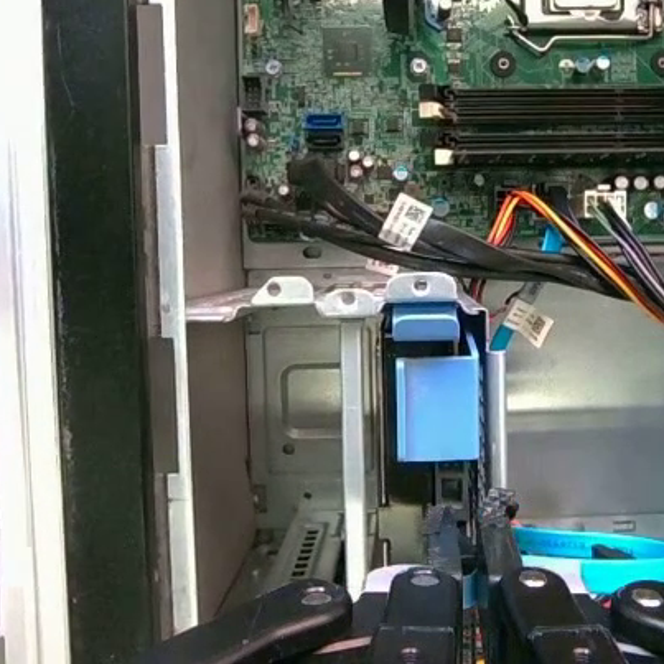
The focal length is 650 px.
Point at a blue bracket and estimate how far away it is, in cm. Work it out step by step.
Pixel: (439, 389)
Endpoints: (435, 304), (441, 461)
Span in pixels = √((441 - 435)² + (461 - 304)²) = 157 px
True span ≈ 4.0 cm
Distance = focal length · true span / span in pixels = 650 · 4.0 / 157 = 16.6 cm
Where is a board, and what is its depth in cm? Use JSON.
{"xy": [325, 55], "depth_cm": 29.6}
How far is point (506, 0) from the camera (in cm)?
29.9
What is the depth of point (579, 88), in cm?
29.6
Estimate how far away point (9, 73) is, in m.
0.308
